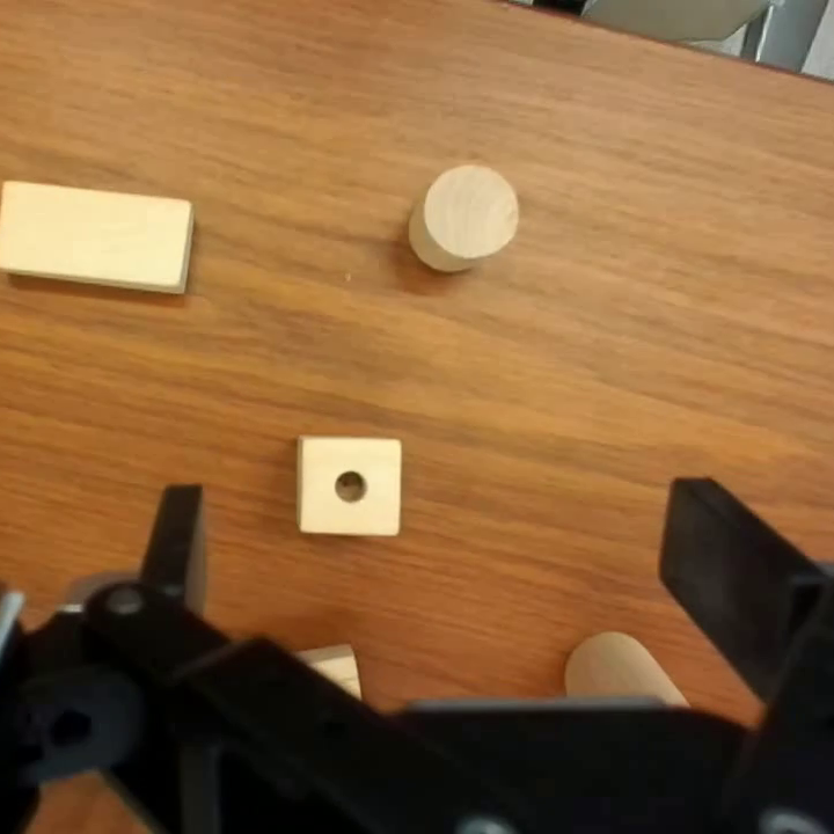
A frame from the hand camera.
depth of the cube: 9.9 inches
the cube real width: 1.2 inches
